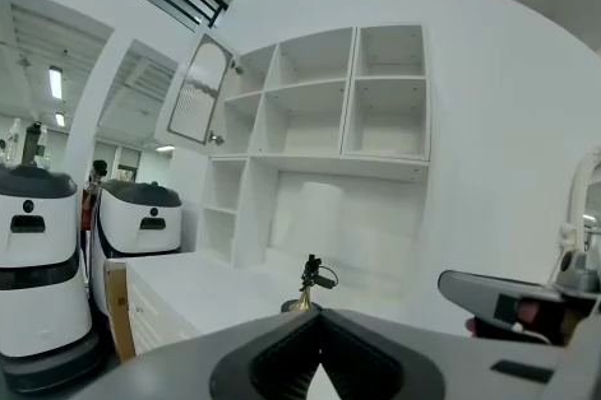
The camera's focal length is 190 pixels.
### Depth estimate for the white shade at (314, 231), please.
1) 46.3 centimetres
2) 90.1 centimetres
1

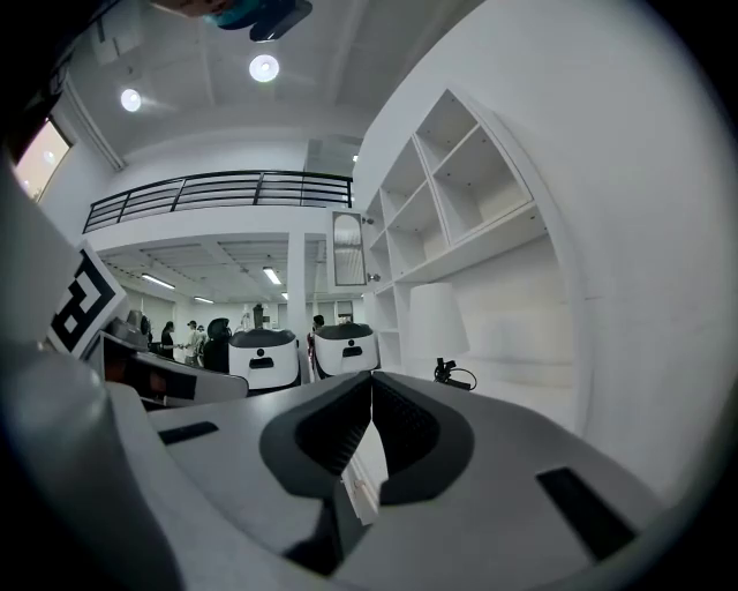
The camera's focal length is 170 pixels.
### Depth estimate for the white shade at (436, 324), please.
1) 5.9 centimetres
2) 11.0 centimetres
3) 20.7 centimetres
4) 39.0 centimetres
4

